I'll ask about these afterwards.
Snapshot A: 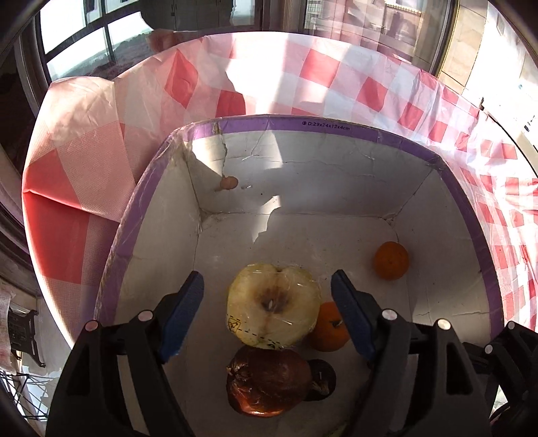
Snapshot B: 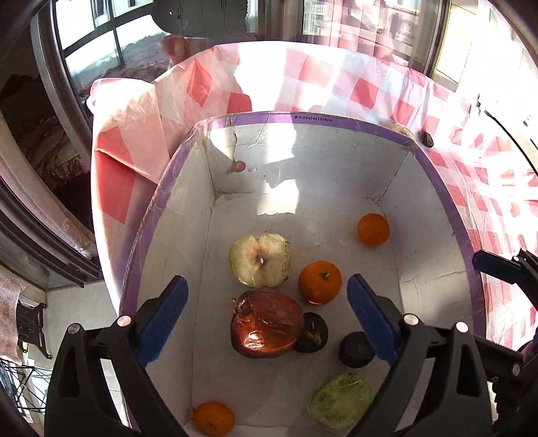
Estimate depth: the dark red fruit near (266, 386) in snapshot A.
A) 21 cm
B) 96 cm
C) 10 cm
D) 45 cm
C) 10 cm
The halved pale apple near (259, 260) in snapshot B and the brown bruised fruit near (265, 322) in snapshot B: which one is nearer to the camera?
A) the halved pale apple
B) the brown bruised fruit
B) the brown bruised fruit
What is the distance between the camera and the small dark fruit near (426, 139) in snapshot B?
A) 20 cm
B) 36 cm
B) 36 cm
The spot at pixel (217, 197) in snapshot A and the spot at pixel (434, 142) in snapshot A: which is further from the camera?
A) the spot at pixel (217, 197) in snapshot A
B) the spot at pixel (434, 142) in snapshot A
B) the spot at pixel (434, 142) in snapshot A
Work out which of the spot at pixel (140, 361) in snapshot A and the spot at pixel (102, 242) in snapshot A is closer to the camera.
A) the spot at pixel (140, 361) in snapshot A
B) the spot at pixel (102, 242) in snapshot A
A) the spot at pixel (140, 361) in snapshot A
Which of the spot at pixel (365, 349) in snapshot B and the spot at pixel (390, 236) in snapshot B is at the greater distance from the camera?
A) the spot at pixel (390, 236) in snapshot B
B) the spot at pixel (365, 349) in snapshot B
A) the spot at pixel (390, 236) in snapshot B
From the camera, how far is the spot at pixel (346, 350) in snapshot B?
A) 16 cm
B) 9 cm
A) 16 cm
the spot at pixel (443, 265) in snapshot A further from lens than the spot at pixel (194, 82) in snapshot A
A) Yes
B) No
B) No
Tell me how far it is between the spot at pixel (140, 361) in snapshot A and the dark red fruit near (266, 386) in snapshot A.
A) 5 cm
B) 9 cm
B) 9 cm
